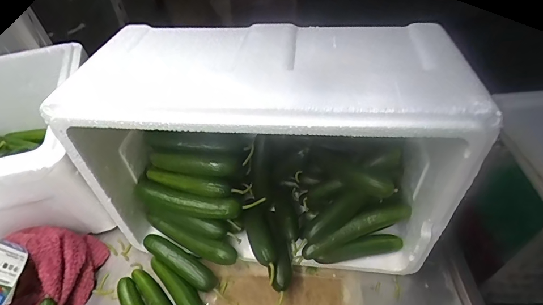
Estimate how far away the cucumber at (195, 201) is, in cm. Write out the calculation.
Opposite edges: (135, 191), (240, 212)
Real size: about 15.7 cm
Apparent size = sqrt((240 - 135)^2 + (212 - 191)^2) = 107 px
Focal length: about 320 px
Distance from the camera = focal length * real size / apparent size = 320 * 15.7 / 107 = 47.0 cm
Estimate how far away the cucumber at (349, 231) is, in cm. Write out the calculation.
Opposite edges: (302, 250), (409, 205)
Real size: about 16.0 cm
Apparent size = sqrt((409 - 302)^2 + (250 - 205)^2) = 116 px
Distance from the camera = focal length * real size / apparent size = 320 * 16.0 / 116 = 44.1 cm
